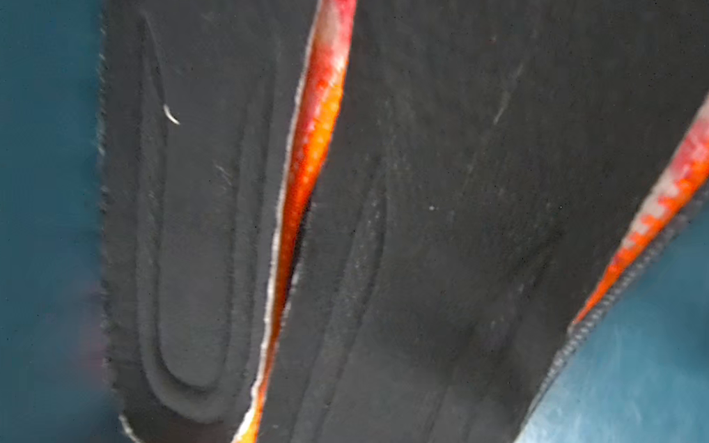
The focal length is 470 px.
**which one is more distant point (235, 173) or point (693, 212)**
point (235, 173)

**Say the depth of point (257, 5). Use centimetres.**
13.1

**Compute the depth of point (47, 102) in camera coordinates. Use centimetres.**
15.7

